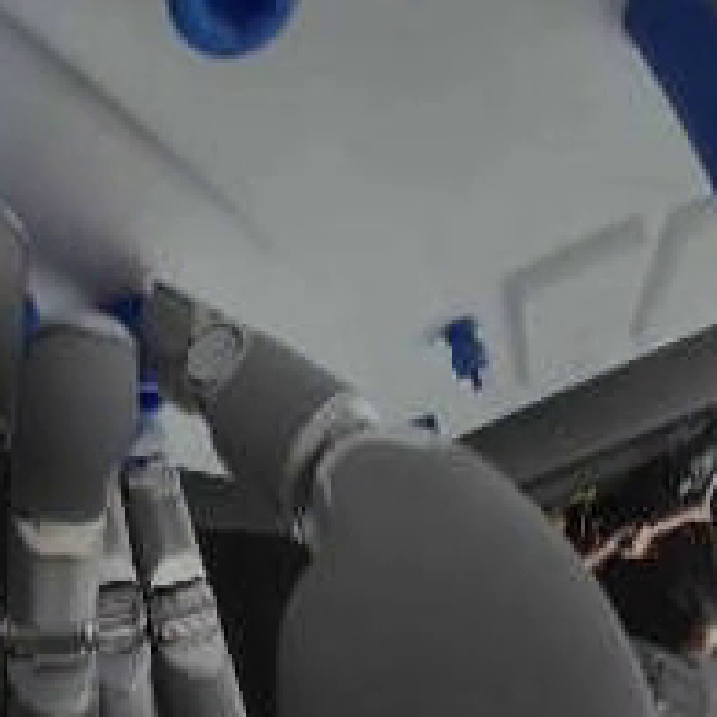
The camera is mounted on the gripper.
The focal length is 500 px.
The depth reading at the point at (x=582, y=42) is 8.5 cm.
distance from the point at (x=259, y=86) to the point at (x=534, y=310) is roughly 13.2 cm
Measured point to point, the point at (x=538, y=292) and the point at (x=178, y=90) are 13.3 cm apart.
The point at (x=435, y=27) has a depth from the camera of 7.9 cm.
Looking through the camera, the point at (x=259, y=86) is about 7.8 cm away.
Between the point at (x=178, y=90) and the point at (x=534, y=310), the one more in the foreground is the point at (x=178, y=90).
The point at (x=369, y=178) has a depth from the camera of 10.8 cm.
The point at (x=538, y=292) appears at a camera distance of 17.1 cm.
